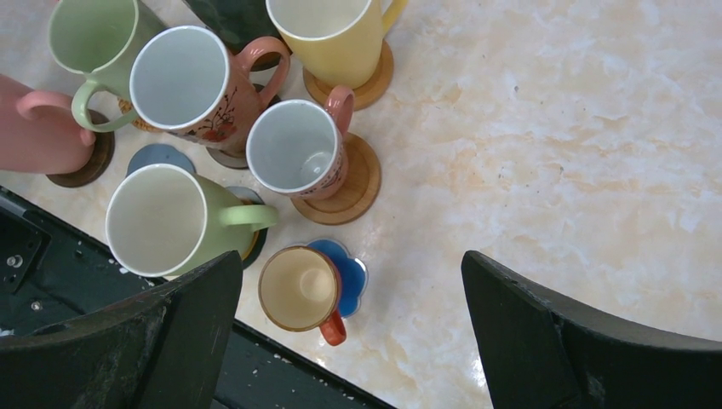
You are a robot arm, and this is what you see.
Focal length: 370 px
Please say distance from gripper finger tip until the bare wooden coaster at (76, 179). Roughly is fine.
39 cm
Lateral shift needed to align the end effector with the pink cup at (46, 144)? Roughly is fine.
29 cm to the left
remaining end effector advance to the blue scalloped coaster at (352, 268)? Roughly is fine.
9 cm
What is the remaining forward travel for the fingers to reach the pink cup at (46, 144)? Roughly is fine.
18 cm
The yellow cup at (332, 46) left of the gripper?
yes
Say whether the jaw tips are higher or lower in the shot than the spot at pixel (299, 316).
higher
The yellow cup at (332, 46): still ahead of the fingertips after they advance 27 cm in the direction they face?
no
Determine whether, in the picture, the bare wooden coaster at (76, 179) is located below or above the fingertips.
above
